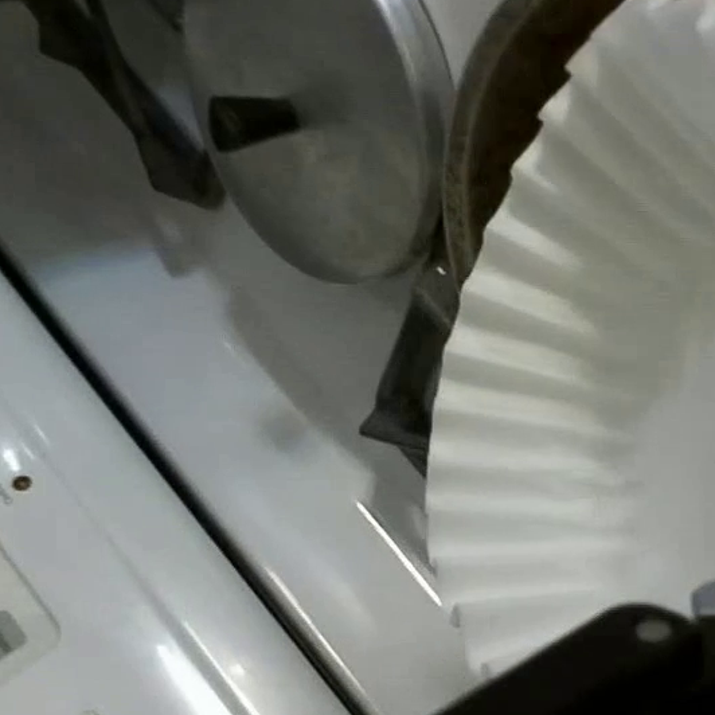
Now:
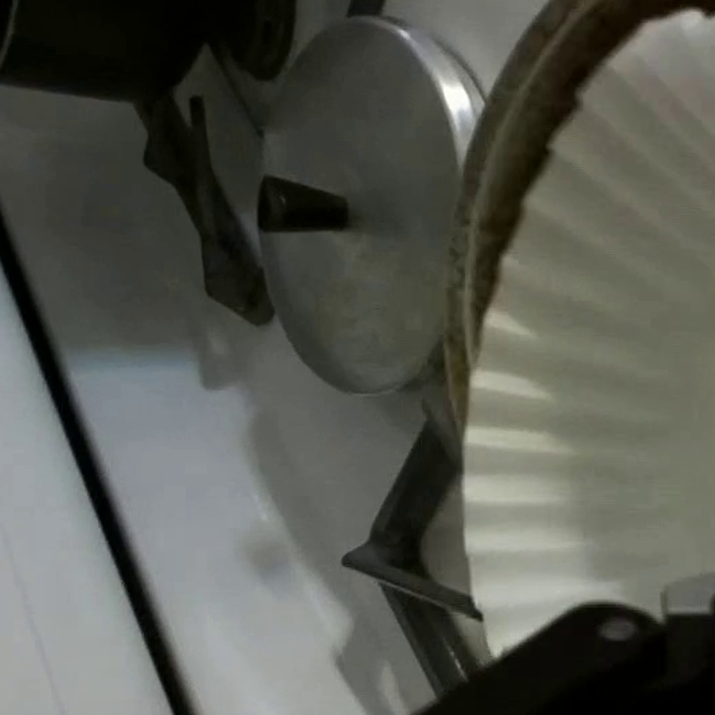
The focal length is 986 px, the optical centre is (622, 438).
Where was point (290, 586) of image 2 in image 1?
[310, 451]
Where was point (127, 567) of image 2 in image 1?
[161, 467]
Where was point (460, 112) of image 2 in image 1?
[394, 6]
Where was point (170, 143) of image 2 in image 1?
[66, 29]
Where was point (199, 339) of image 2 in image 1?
[152, 228]
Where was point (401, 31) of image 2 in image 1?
out of view
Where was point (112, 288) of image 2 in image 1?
[50, 191]
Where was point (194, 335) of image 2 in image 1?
[145, 225]
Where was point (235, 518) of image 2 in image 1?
[241, 400]
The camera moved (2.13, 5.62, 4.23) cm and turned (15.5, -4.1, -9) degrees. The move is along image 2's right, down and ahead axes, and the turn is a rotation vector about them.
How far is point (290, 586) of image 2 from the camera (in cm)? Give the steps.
Same point in image 1: (310, 451)
Lens distortion: small
Without the rotation = (310, 451) rotated by (-15.5, 4.1, 9) degrees = (358, 676)
Parallax in y = 676 − 586 = 90 px
Pixels from centre = 676 − 438 = 238 px
Depth = (focal length × move down − pixels from centre × move ahead) ÷ parallax = (986 × 5.62 − 238 × 4.23) ÷ 90 = (5541.32 − 1006.74) ÷ 90 = 4534.58 ÷ 90 = 50.4 cm
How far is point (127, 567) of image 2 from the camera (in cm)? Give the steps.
Same point in image 1: (161, 467)
Lens distortion: small
Without the rotation = (161, 467) rotated by (-15.5, 4.1, 9) degrees = (210, 667)
Parallax in y = 667 − 567 = 100 px
Pixels from centre = 667 − 438 = 229 px
Depth = (focal length × move down − pixels from centre × move ahead) ÷ parallax = (986 × 5.62 − 229 × 4.23) ÷ 100 = (5541.32 − 968.67) ÷ 100 = 4572.65 ÷ 100 = 45.7 cm
